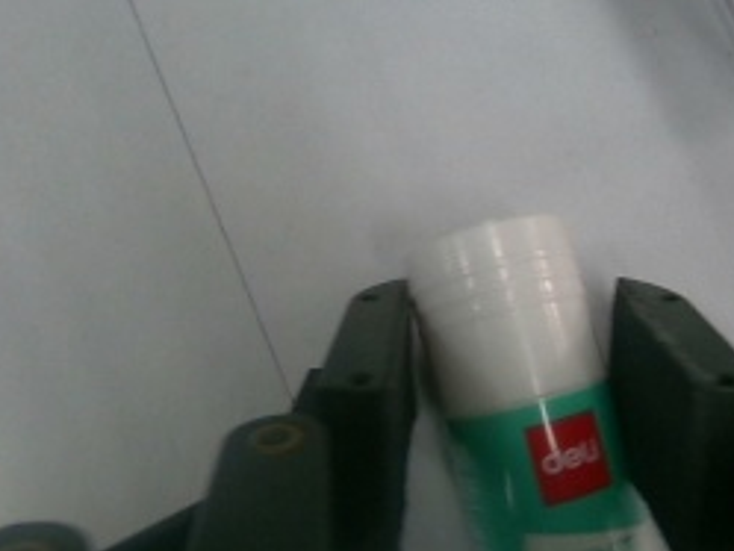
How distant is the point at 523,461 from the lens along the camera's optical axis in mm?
83

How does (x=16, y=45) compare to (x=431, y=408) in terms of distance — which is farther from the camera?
(x=16, y=45)

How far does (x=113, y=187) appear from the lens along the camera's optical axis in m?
0.122

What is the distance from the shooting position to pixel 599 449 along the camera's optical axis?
0.081 metres

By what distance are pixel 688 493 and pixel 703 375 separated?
0.013 m

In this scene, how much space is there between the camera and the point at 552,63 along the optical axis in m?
0.114

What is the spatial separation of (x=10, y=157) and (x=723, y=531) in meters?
0.129

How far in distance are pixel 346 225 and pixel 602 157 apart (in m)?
0.047

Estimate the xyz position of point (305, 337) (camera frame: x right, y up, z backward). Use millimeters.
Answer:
(-10, -11, -113)

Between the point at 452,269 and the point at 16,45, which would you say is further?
the point at 16,45

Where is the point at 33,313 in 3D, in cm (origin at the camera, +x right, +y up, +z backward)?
(-5.7, -0.7, -12.1)

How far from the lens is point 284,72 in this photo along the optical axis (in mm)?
121

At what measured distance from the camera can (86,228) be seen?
12.2 centimetres

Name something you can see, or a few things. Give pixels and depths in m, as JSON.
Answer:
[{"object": "white table", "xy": [22, 166], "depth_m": 0.125}]

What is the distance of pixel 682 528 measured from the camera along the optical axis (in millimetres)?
66

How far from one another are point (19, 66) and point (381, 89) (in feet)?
0.218

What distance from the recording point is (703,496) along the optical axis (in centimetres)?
6.4

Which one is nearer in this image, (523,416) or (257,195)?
(523,416)
